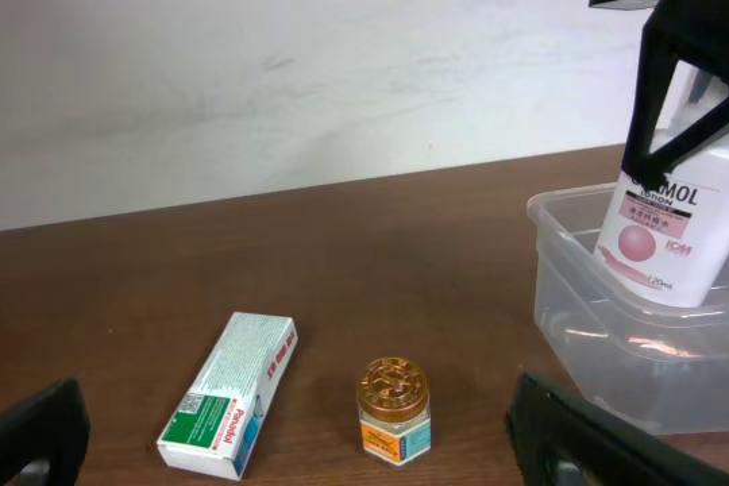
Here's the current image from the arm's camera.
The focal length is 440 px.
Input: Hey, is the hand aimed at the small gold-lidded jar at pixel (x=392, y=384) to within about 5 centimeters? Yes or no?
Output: No.
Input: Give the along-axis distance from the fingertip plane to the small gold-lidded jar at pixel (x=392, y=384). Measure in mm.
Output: Close to 112 millimeters.
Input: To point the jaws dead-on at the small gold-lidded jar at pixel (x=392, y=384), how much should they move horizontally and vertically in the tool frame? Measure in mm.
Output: Shift 49 millimeters to the right and 103 millimeters down.
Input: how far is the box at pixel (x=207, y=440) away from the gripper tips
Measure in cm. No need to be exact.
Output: The gap is 18 centimeters.
